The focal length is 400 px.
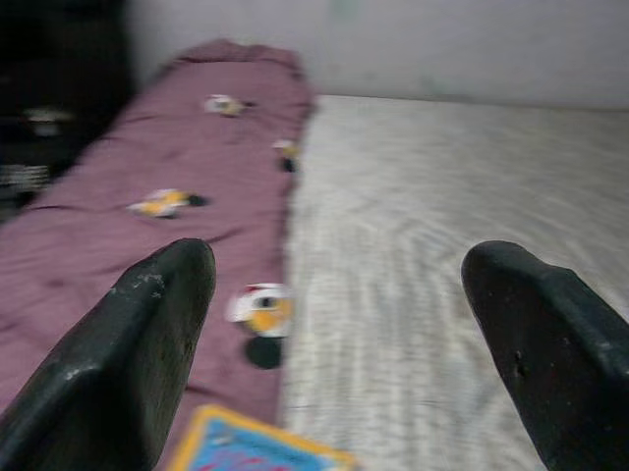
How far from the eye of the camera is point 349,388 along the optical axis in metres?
0.457

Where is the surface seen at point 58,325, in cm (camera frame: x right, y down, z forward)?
(-31.1, 11.1, 48.1)

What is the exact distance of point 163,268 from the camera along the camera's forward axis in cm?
7.6

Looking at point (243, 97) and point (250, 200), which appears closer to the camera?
point (250, 200)

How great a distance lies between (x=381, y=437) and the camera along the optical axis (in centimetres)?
41.2

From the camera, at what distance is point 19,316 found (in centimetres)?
48.9

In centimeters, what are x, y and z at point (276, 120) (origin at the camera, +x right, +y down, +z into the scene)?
(-10.1, -29.2, 102.2)

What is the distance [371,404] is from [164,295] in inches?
16.60

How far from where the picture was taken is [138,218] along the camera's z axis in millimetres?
675

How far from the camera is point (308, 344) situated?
505 mm

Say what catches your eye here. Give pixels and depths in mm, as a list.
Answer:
- book [255,447]: 373 mm

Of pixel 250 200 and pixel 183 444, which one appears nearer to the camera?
pixel 183 444

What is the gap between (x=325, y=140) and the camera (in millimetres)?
1011

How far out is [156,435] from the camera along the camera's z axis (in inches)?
2.77

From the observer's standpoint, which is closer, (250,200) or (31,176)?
(250,200)

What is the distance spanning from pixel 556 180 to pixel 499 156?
0.141 metres

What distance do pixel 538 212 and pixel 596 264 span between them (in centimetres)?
16.1

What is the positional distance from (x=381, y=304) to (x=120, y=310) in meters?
0.523
